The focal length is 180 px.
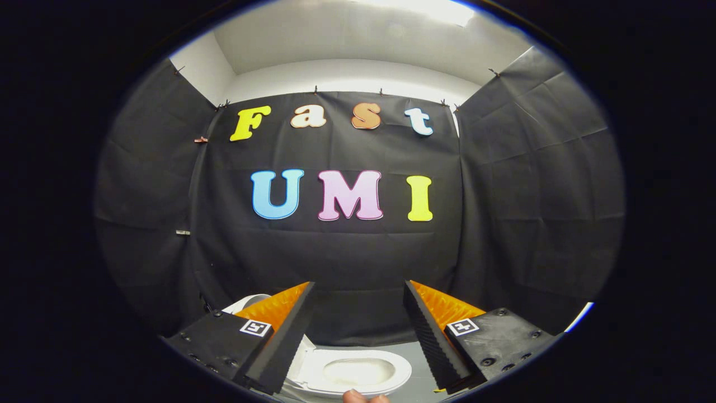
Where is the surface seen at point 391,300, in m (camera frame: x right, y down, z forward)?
(0.175, 0.689, 0.963)

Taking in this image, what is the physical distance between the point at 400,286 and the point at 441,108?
1.573m

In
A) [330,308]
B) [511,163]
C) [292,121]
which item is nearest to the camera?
[511,163]

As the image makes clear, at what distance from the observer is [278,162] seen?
3.251ft

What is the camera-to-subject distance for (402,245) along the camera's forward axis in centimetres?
100.4

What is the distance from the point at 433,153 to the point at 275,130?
1.099 metres

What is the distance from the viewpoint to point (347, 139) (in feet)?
3.529

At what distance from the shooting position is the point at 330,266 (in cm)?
94.3

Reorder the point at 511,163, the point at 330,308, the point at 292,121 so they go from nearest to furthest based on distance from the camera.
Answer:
the point at 511,163, the point at 330,308, the point at 292,121

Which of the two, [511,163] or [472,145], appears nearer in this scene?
[511,163]

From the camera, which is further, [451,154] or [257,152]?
[451,154]

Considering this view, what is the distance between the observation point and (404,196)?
3.447ft

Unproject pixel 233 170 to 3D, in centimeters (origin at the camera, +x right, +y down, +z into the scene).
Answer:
(-84.6, -25.0, 93.1)

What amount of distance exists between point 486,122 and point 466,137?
0.760 feet

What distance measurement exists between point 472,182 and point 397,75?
132.1 cm

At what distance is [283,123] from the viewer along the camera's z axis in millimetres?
1031

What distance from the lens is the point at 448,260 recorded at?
40.53 inches

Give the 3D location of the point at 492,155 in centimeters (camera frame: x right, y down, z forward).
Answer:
(78.0, -34.0, 83.8)

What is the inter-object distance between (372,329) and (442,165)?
4.489 feet

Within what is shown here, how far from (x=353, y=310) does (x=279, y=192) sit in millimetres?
937

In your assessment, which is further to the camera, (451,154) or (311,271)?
(451,154)

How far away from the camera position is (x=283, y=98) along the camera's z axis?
1.065m

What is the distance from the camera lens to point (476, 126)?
0.944 meters
